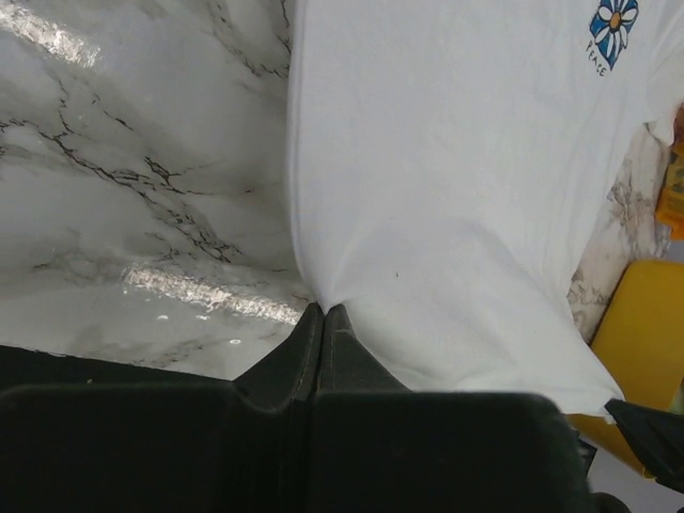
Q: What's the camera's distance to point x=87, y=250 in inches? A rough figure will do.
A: 8 in
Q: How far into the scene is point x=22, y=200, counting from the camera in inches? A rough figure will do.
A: 7 in
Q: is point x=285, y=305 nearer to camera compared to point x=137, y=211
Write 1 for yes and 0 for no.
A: 0
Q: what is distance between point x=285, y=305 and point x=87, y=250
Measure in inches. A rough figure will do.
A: 5 in
